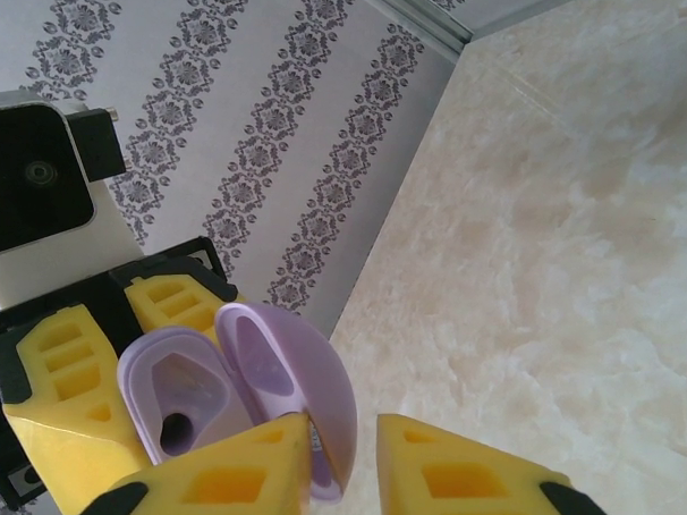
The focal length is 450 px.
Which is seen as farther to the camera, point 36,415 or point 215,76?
point 215,76

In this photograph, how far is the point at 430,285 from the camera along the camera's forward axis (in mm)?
510

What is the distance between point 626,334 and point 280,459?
0.968ft

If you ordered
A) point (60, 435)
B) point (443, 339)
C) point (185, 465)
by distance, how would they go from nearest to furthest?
point (185, 465), point (60, 435), point (443, 339)

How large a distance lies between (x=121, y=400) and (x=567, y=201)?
37.7 centimetres

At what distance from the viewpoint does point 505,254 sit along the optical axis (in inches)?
16.54

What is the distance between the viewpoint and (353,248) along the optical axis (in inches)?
29.68

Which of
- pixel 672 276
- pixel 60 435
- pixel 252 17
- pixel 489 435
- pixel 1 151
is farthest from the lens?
pixel 252 17

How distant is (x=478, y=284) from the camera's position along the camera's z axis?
436mm

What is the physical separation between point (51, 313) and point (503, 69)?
556mm

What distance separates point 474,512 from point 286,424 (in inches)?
1.50

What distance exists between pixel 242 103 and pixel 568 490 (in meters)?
0.669

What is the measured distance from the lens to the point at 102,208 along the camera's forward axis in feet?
0.536

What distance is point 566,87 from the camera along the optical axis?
1.420 ft

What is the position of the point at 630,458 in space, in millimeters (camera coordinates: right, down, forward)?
(170, 119, 258)

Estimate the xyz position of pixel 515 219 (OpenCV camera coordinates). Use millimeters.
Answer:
(164, -36, 426)

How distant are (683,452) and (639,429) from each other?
2.4cm

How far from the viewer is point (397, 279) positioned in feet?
1.909

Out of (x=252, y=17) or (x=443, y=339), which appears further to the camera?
(x=252, y=17)

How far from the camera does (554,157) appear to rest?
41.1cm

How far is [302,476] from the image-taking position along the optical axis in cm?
7.5

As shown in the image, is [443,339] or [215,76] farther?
[215,76]

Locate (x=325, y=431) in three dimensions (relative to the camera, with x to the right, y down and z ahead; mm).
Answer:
(-4, 35, 89)
